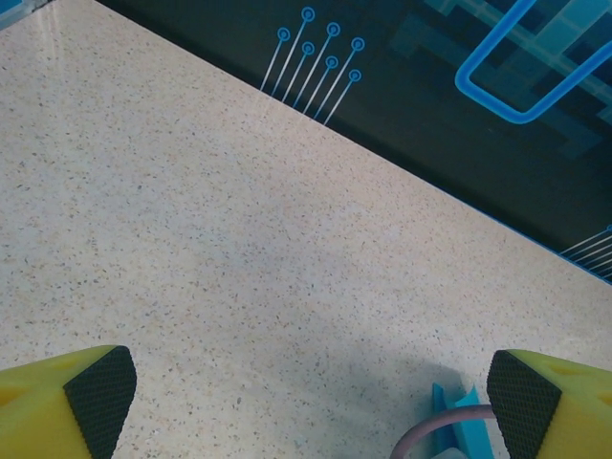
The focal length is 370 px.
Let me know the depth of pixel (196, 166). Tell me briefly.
Maybe 0.43 metres.

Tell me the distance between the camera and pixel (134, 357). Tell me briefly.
Close to 0.31 metres.

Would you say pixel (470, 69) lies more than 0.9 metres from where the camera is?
No.

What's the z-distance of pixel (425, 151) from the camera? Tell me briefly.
Approximately 0.59 metres.

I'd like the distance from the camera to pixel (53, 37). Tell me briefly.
Roughly 0.44 metres from the viewpoint.

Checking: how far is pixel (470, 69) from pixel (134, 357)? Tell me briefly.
Looks like 0.51 metres.

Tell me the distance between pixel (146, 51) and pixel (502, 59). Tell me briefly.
Close to 0.46 metres.

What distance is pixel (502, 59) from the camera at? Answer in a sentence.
Its depth is about 0.46 metres.

